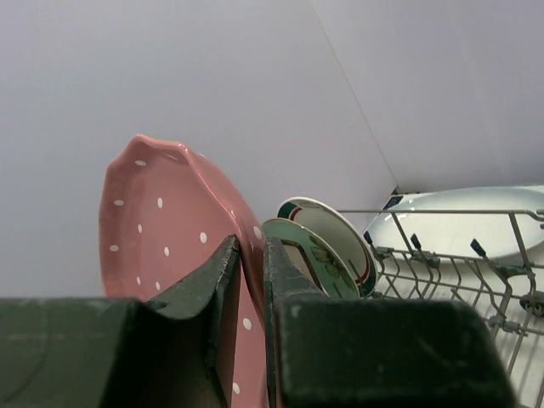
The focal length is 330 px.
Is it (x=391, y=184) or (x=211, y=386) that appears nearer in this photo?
(x=211, y=386)

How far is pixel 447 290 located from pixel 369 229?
0.715 ft

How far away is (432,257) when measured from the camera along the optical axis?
0.476m

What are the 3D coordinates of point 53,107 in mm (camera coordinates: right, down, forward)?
(-278, -131, 433)

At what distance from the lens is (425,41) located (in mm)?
611

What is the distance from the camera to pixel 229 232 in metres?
0.165

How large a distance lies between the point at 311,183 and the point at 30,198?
481 mm

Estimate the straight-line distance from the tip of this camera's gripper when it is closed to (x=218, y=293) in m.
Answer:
0.066

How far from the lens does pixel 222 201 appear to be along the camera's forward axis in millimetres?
154

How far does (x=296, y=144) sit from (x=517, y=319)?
45.0cm

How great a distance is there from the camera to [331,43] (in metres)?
0.734

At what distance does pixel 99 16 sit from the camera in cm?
46.9

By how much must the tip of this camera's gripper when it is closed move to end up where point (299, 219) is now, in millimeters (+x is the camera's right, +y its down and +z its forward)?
(60, 3, 383)

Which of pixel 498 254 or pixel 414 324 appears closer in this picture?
pixel 414 324

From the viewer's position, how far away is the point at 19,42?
1.353 feet

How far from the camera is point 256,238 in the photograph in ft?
0.471

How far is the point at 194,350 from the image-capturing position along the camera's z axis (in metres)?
0.056

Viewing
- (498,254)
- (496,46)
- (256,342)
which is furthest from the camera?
(496,46)

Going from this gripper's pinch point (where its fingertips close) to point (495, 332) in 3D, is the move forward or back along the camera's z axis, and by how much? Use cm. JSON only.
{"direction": "forward", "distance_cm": 23.8}

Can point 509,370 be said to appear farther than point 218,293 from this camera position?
Yes

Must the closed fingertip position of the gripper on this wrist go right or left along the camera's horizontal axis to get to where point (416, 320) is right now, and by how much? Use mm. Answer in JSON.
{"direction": "right", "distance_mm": 20}

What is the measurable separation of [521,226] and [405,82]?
35.0 centimetres

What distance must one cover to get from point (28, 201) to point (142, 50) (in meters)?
0.270

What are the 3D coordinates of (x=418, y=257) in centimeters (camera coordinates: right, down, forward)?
(22.5, 7.4, 48.9)

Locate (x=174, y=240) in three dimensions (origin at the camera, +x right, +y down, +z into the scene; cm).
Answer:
(-5.7, 2.1, 21.0)

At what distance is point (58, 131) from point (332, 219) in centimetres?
39.4

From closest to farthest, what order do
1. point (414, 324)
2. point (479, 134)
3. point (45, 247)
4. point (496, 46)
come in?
1. point (414, 324)
2. point (45, 247)
3. point (496, 46)
4. point (479, 134)
